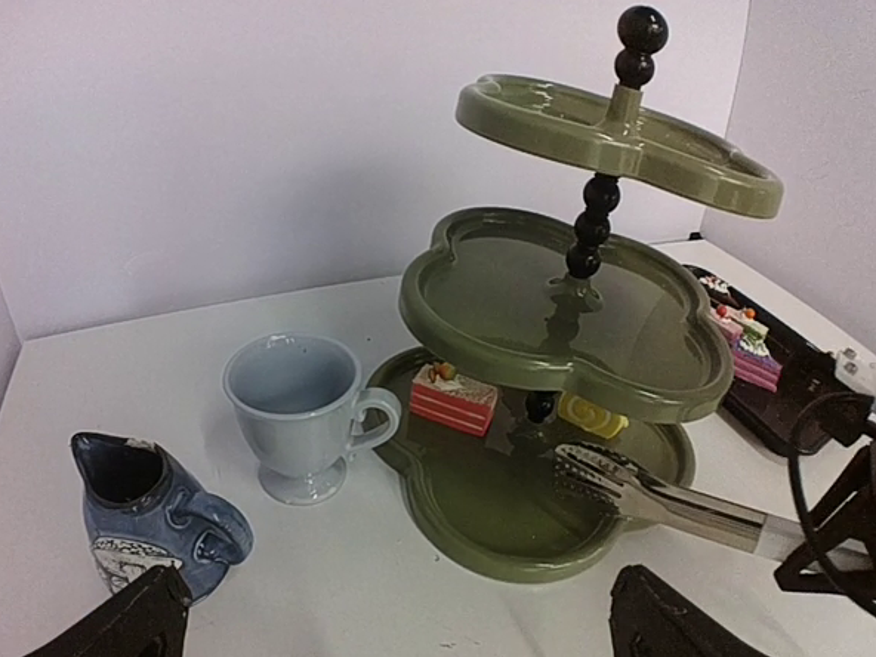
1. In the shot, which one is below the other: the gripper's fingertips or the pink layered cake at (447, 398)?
The gripper's fingertips
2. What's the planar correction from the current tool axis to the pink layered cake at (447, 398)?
Right: 1.4 inches, down: 4.7 inches
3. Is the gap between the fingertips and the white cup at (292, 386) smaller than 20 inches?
Yep
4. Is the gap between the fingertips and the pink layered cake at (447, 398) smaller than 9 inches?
Nope
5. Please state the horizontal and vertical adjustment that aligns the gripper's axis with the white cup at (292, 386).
Left: 3.1 inches, down: 3.6 inches
